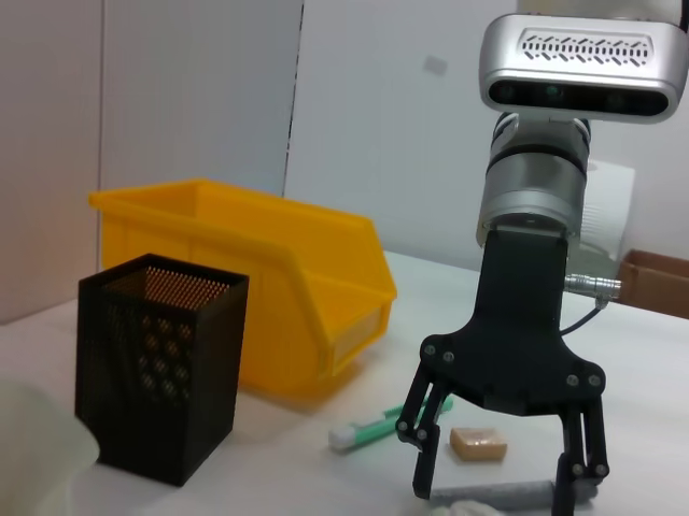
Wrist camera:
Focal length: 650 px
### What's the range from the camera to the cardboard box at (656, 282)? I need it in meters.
around 2.447 metres

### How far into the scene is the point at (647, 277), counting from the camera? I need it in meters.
around 2.452 metres

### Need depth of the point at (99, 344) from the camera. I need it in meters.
around 0.364 metres

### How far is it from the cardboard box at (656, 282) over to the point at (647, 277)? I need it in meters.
around 0.034 metres

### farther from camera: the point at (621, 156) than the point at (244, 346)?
yes

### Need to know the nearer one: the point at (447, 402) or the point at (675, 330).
the point at (447, 402)

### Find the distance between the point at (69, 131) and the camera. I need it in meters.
around 0.574 metres

